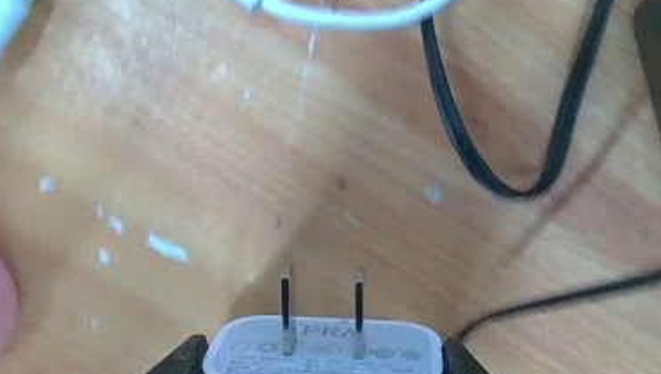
Relative to the camera, the spot at 396,337 sits at a depth of 13.6 cm.
The spot at 332,161 has a depth from the camera of 14.9 cm.
The real-world distance between the spot at 585,73 and the spot at 120,303 is approximately 10.2 cm.
The depth of the spot at 444,43 is 14.1 cm.
Out of the spot at 120,303 and the spot at 456,132, the one further from the camera is the spot at 120,303.
The camera sees the spot at 485,349 at a depth of 15.7 cm.
